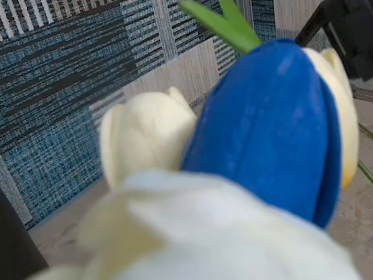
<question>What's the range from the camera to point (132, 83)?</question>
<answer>68.9 cm.</answer>
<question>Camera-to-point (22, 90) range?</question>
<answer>55.9 cm.</answer>
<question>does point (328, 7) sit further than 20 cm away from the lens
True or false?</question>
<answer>True.</answer>
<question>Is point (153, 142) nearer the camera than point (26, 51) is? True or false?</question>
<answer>True.</answer>
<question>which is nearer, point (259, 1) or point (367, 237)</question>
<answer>Point (367, 237).</answer>
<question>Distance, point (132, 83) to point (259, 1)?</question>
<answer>35.7 cm.</answer>
